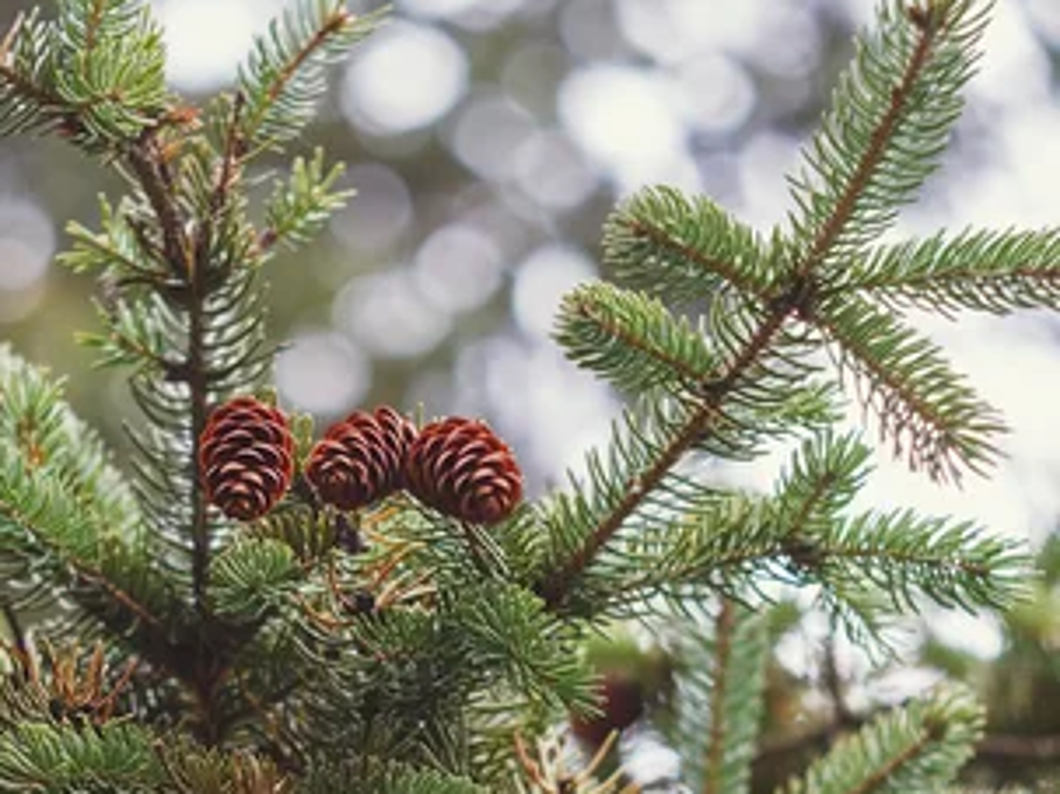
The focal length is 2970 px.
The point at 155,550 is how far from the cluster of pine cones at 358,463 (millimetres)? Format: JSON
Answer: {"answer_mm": 80}
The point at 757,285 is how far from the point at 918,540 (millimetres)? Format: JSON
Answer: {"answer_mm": 88}
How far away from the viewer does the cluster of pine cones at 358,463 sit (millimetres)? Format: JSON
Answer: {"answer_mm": 819}
